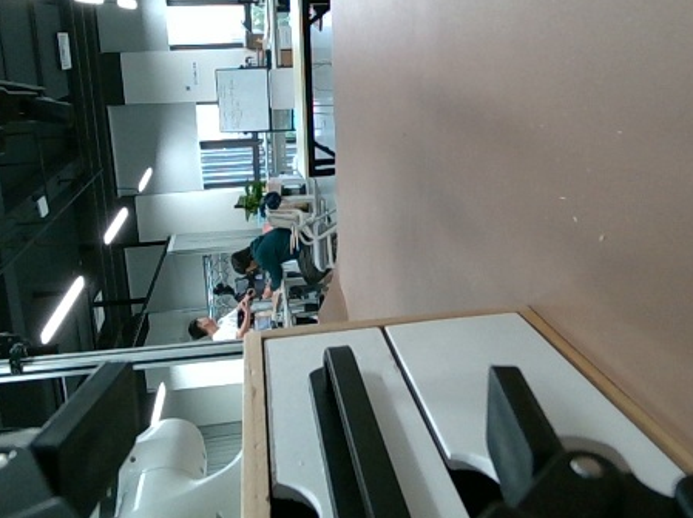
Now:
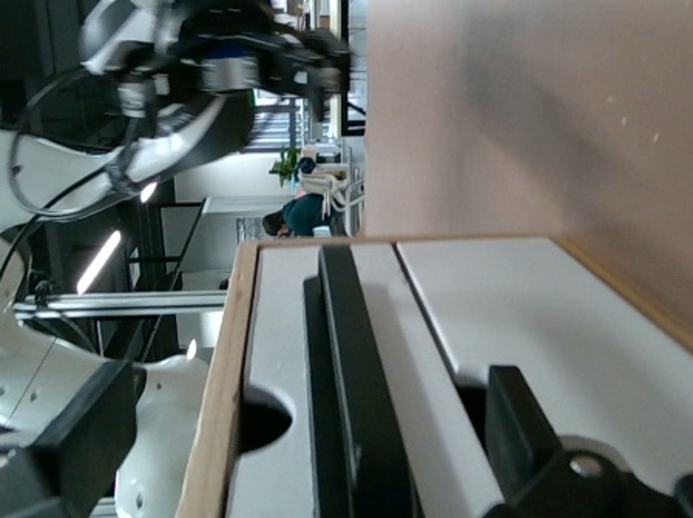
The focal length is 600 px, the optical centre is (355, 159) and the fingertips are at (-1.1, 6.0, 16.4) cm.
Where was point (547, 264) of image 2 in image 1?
[517, 340]
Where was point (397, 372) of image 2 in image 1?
[401, 462]
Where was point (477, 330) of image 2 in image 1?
[462, 414]
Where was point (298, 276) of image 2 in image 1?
[303, 368]
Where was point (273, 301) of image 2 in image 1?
[285, 396]
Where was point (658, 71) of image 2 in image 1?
[600, 183]
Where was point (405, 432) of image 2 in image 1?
out of view
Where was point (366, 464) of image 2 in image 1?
out of view
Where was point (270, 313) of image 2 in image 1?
[284, 410]
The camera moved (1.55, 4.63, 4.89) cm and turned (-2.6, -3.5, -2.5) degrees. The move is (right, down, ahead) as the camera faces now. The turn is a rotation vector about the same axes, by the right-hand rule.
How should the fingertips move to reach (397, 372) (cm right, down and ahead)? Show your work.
Same point in image 1: (401, 462)
Lens distortion: small
Without the rotation = (401, 462) rotated by (2.6, 3.5, 2.5) degrees = (424, 433)
Disparity in y = 433 - 372 = 61 px
Pixels from centre = 433 - 159 = 274 px
Depth = (focal length * move down - pixels from centre * move ahead) / disparity = (600 * 4.63 - 274 * 4.89) / 61 = (2778 - 1339.86) / 61 = 1438.14 / 61 = 23.6 cm
Right of the camera = (x - centre x) * depth / focal length = (397 - 355) * 23.6 / 600 = 1.7 cm
Down from the camera = (y - centre y) * depth / focal length = (372 - 159) * 23.6 / 600 = 8.4 cm
Offset = (right, down, depth) - fingertips = (1.7, 8.4, 23.6) - (-1.1, 6.0, 16.4) = (2.8, 2.4, 7.2) cm
Between the fingers? no
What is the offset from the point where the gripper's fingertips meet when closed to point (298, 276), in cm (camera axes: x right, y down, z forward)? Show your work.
Same point in image 1: (303, 368)
Lens distortion: small
Without the rotation = (303, 368) rotated by (2.6, 3.5, 2.5) degrees = (332, 336)
Disparity in y = 336 - 276 = 60 px
Pixels from centre = 336 - 159 = 177 px
Depth = (focal length * move down - pixels from centre * move ahead) / disparity = (600 * 4.63 - 177 * 4.89) / 60 = (2778 - 865.53) / 60 = 1912.47 / 60 = 31.9 cm
Right of the camera = (x - centre x) * depth / focal length = (298 - 355) * 31.9 / 600 = -3.0 cm
Down from the camera = (y - centre y) * depth / focal length = (276 - 159) * 31.9 / 600 = 6.2 cm
Offset = (right, down, depth) - fingertips = (-3.0, 6.2, 31.9) - (-1.1, 6.0, 16.4) = (-1.9, 0.2, 15.5) cm
Between the fingers? no
